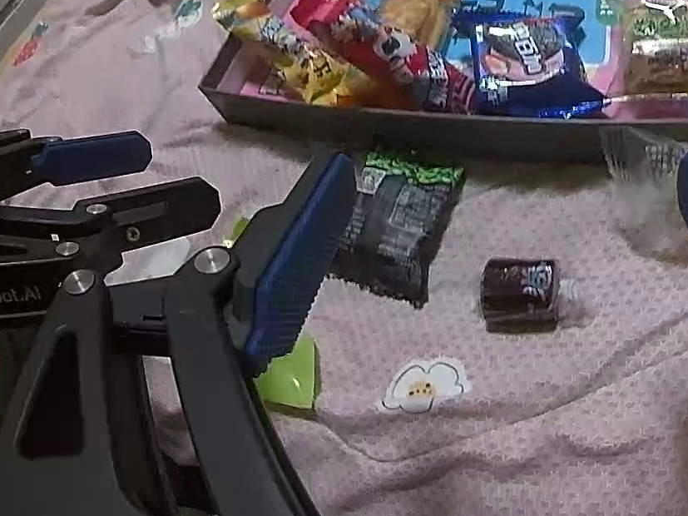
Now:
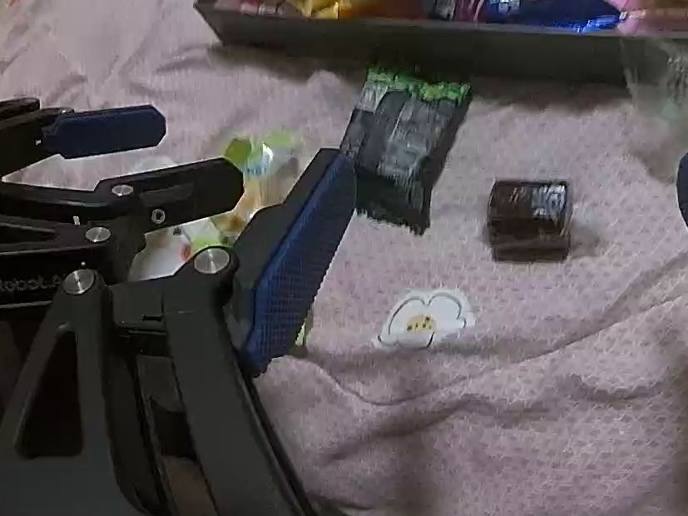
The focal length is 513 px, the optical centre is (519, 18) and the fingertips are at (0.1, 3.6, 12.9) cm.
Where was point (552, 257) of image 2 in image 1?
[542, 328]
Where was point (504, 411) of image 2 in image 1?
[500, 467]
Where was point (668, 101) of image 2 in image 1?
[648, 183]
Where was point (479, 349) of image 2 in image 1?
[476, 412]
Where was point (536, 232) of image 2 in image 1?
[525, 307]
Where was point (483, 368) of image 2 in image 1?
[480, 429]
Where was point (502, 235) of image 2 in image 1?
[494, 309]
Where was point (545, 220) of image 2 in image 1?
[534, 296]
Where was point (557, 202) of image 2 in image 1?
[545, 280]
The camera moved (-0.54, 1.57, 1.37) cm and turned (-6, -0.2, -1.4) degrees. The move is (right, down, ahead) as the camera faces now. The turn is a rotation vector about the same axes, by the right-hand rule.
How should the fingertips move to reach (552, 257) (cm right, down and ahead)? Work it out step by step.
Match in image 1: (542, 328)
Lens distortion: too large to triangulate
Depth by eye ≈ 17.3 cm
Right of the camera ≈ 1.2 cm
Down from the camera ≈ 8.8 cm
Offset = (right, down, depth) - fingertips = (1.2, 8.8, 17.3) - (0.1, 3.6, 12.9) = (1.1, 5.2, 4.4) cm
Between the fingers? no
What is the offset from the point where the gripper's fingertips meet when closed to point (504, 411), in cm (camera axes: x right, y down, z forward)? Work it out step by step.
Match in image 1: (500, 467)
Lens distortion: too large to triangulate
Depth by eye ≈ 13.2 cm
Right of the camera ≈ -0.5 cm
Down from the camera ≈ 13.0 cm
Offset = (right, down, depth) - fingertips = (-0.5, 13.0, 13.2) - (0.1, 3.6, 12.9) = (-0.6, 9.4, 0.3) cm
Between the fingers? no
